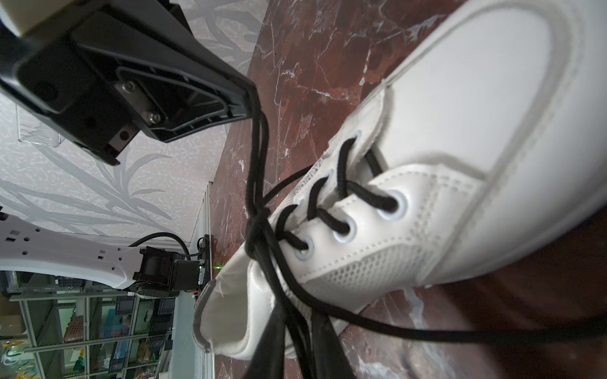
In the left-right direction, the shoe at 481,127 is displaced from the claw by 51 millimeters right.
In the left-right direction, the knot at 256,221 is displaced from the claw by 16 millimeters left.
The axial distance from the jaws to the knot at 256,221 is 15 millimeters.
